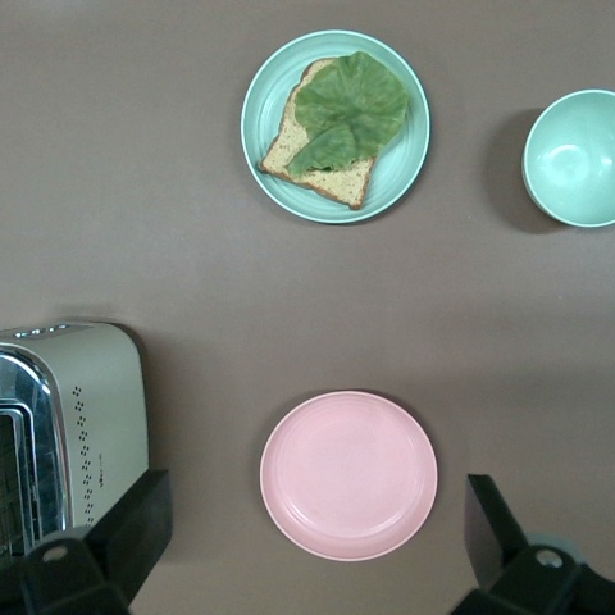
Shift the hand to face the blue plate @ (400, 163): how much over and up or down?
Just 6.2 centimeters right and 19.0 centimeters up.
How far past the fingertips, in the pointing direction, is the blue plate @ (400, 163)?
Roughly 38.7 centimeters.
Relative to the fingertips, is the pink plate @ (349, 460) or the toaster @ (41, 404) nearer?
It's the toaster that's closer.
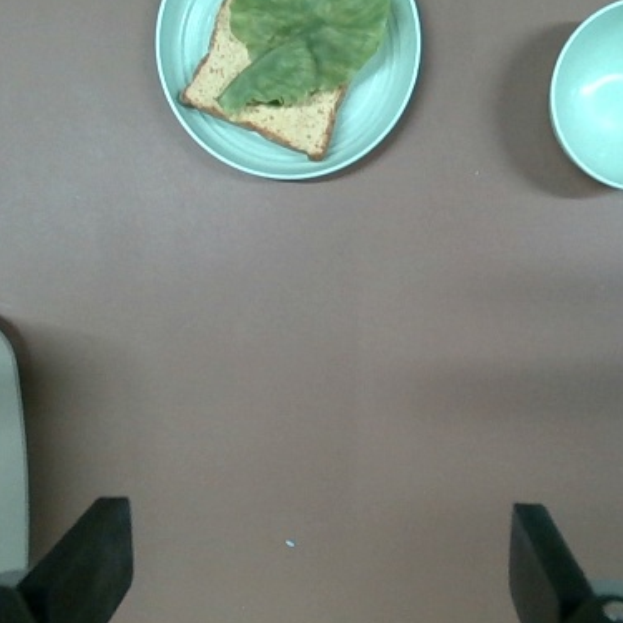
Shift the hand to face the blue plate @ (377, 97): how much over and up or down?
Just 2.2 centimeters right and 18.4 centimeters up.
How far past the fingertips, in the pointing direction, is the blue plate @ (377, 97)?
Roughly 34.7 centimeters.
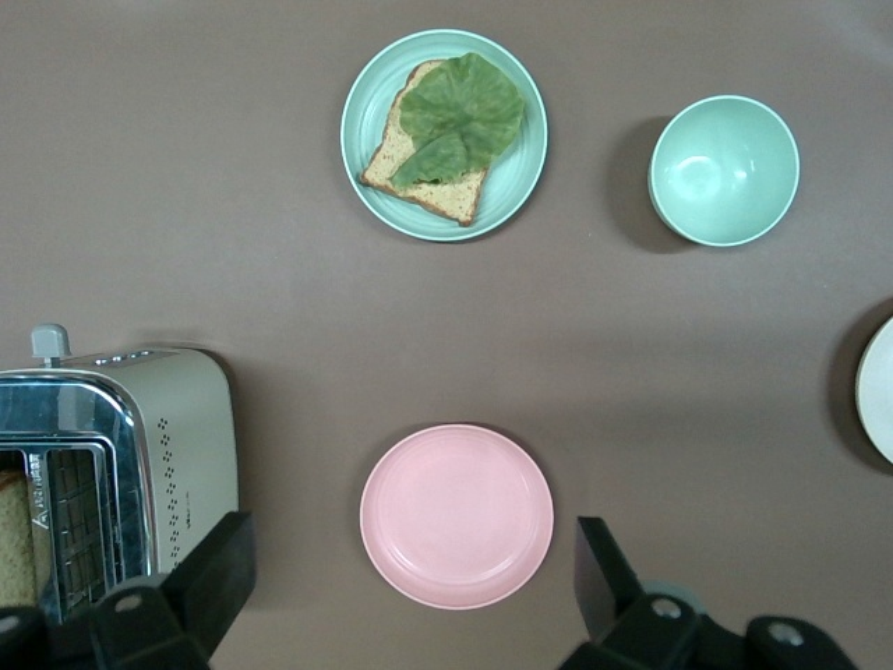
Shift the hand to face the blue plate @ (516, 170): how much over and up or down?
Just 7.4 centimeters right and 19.6 centimeters up.
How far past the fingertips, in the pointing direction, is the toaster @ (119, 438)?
Roughly 22.3 centimeters.
